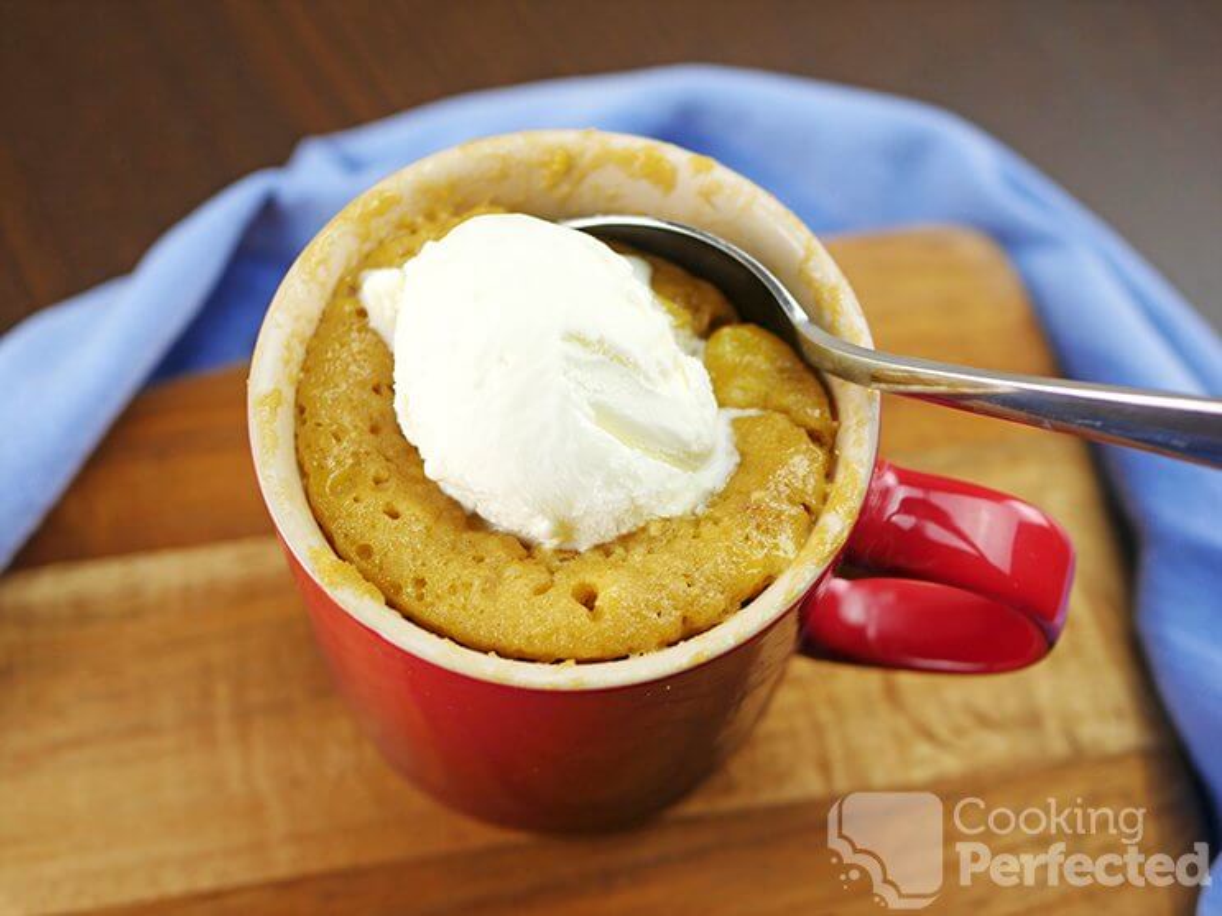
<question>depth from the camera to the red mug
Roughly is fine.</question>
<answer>The red mug sits about 270 millimetres away.</answer>
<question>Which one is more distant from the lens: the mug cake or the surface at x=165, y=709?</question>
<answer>The surface at x=165, y=709 sits farther back.</answer>
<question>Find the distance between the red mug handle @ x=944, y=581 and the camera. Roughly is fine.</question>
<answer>About 285 millimetres from the camera.</answer>
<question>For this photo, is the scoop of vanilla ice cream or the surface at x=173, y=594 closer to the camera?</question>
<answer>Looks like the scoop of vanilla ice cream.</answer>
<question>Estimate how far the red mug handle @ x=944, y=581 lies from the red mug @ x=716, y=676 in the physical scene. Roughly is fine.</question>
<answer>Just about 38 millimetres.</answer>
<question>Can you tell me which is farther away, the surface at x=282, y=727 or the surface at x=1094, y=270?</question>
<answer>That would be the surface at x=1094, y=270.</answer>
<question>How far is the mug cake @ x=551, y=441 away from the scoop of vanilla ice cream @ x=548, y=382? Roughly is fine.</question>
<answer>It comes to 8 millimetres.</answer>
